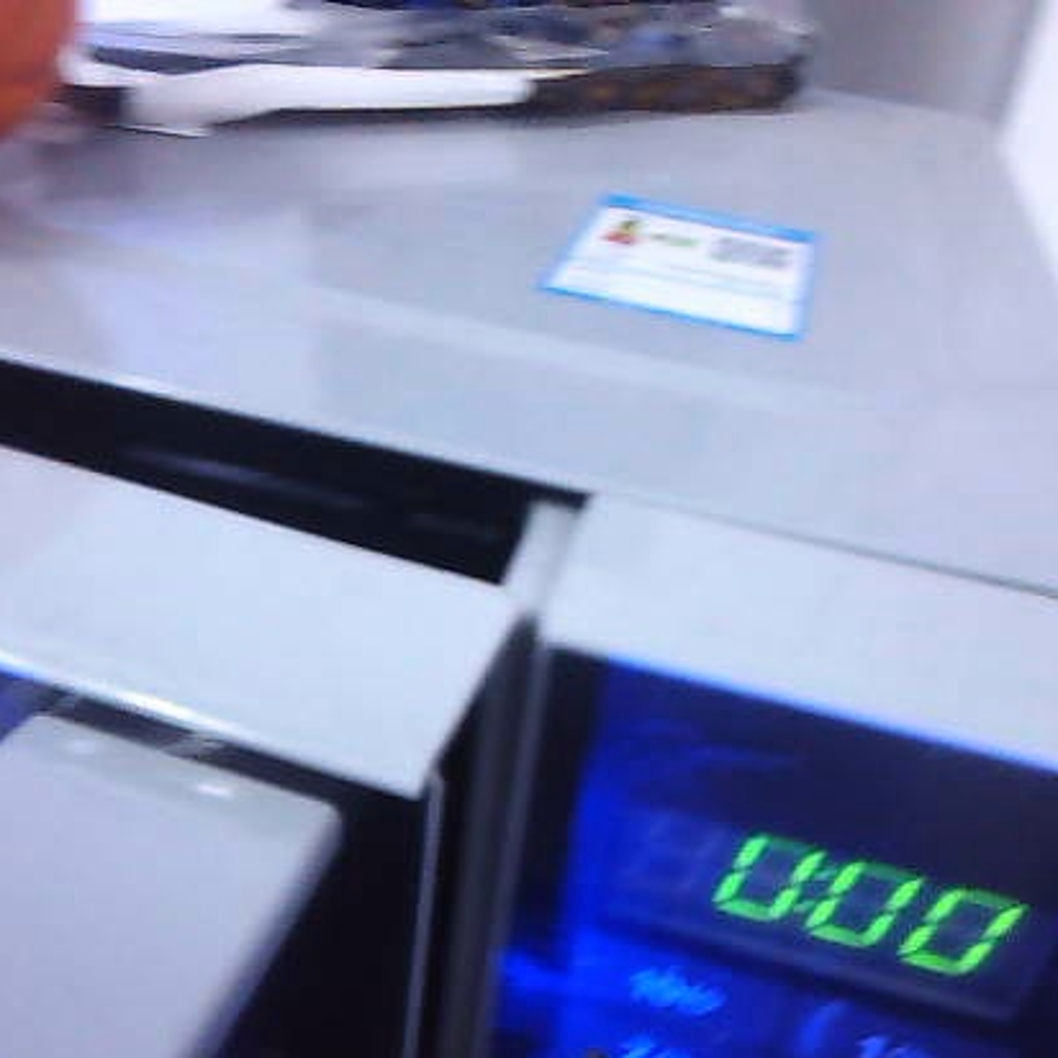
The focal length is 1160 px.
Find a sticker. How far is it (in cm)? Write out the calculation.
Location: (648, 255)
Edge pixels: (577, 241), (811, 288)
Size in pixels = sqrt((811 - 577)^2 + (288 - 241)^2) = 239 px
Actual size: about 4.4 cm
Depth = focal length * actual size / size in pixels = 1160 * 4.4 / 239 = 21.4 cm
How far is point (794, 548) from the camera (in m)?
0.141
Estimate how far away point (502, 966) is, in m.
0.149
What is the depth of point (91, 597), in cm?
11.9
